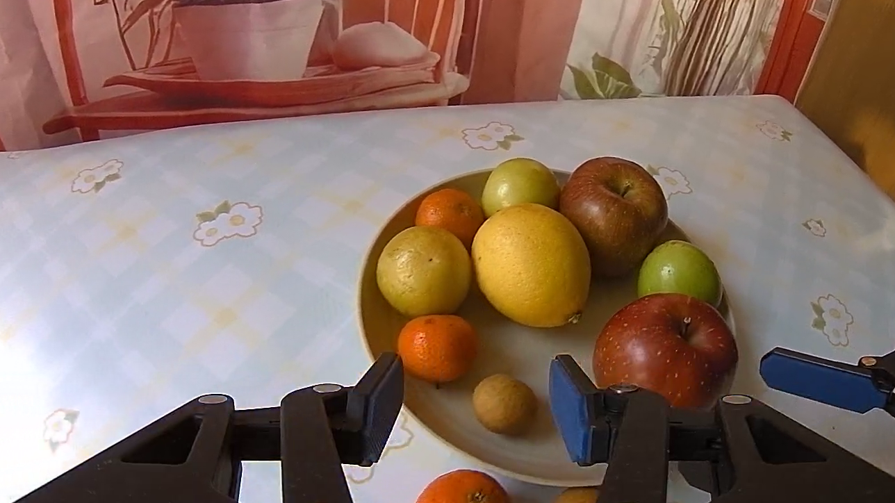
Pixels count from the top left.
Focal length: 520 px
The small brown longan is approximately 0.029 m in width.
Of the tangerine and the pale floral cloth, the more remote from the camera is the pale floral cloth.
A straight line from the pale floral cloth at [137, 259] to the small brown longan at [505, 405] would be 0.232 m long.
